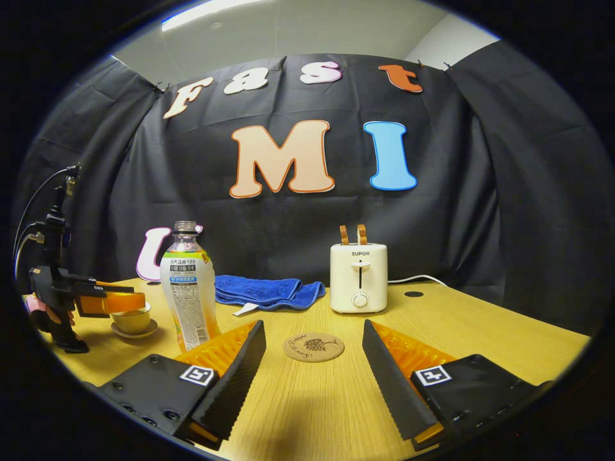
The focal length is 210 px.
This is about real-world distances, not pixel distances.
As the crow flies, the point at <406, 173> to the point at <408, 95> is 0.496 m.
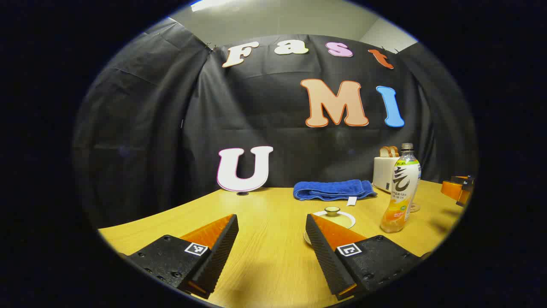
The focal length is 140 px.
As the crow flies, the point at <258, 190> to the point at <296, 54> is 1.026 m.
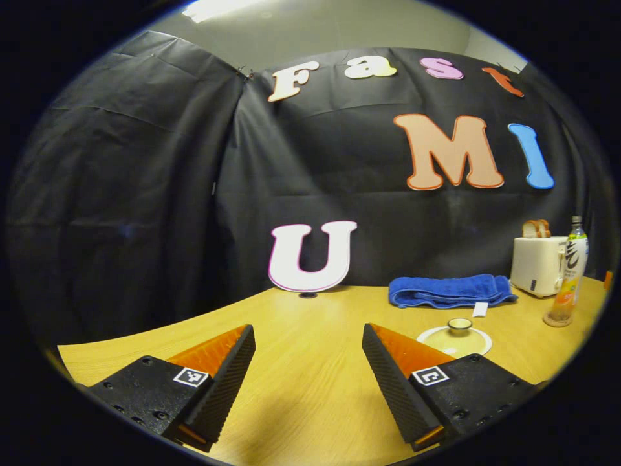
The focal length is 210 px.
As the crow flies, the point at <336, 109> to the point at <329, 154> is 0.241 m.
